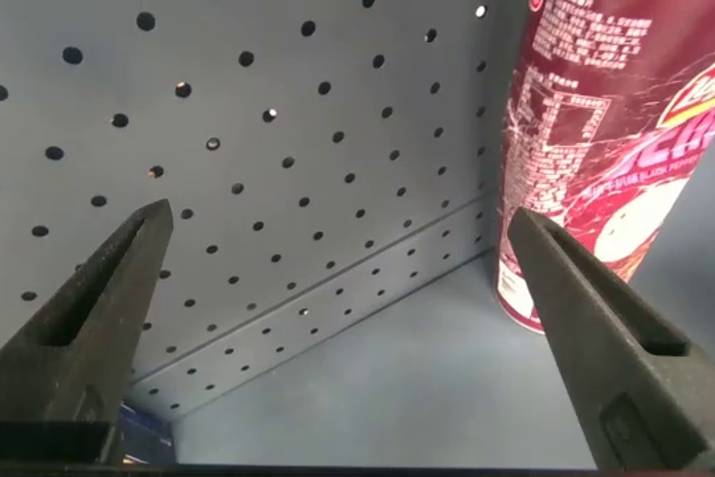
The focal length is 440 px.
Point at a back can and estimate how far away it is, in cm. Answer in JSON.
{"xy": [611, 146], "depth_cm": 15.4}
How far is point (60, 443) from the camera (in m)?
0.061
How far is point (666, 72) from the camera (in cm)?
12.7
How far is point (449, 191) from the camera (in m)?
0.247
